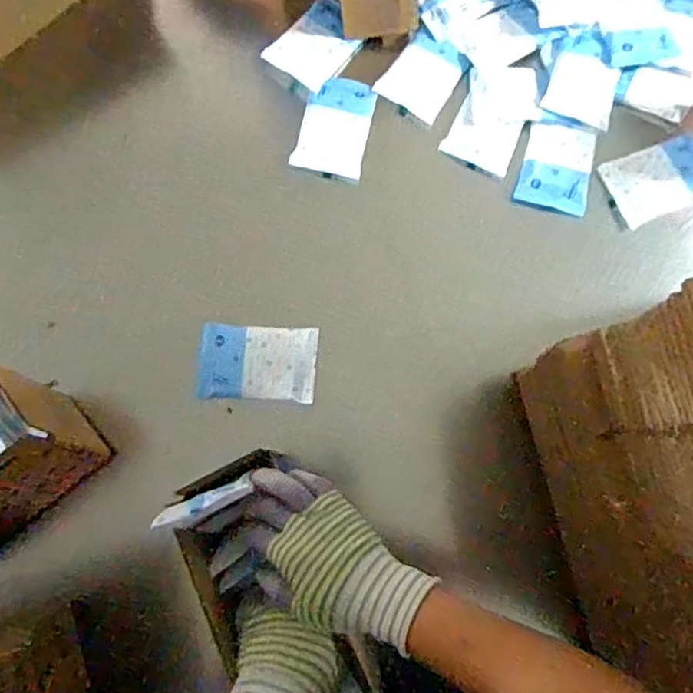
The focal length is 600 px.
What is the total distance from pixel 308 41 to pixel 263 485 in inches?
23.59

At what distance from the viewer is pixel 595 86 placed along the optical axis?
2.584ft

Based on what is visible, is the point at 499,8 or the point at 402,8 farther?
the point at 499,8

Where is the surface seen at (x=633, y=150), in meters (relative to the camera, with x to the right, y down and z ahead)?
(0.371, -0.254, 0.789)

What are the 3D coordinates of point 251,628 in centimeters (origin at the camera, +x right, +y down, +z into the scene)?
(-8.1, 23.7, 51.2)

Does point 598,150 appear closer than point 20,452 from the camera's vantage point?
No

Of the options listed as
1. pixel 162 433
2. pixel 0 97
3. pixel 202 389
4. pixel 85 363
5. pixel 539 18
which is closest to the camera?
pixel 202 389

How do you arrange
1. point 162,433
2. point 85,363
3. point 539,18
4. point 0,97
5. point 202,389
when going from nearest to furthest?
1. point 202,389
2. point 539,18
3. point 0,97
4. point 162,433
5. point 85,363

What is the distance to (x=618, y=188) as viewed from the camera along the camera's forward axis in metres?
0.776

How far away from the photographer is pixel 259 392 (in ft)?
2.304

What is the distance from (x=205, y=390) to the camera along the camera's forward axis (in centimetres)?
71.4

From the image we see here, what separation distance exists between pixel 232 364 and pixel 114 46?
0.597 meters

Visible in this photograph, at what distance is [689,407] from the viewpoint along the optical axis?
0.423 meters

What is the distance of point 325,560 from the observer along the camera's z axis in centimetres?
49.1

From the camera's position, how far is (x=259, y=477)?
0.524 meters

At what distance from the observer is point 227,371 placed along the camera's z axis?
2.322ft

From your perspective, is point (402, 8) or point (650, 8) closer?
point (402, 8)

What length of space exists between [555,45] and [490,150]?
7.22 inches

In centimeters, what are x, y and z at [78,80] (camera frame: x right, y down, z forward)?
(-43.2, -42.9, 95.0)

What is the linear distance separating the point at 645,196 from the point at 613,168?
0.053 m

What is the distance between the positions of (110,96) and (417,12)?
21.16 inches

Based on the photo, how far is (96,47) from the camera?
36.35 inches

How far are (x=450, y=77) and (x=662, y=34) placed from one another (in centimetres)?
28.0
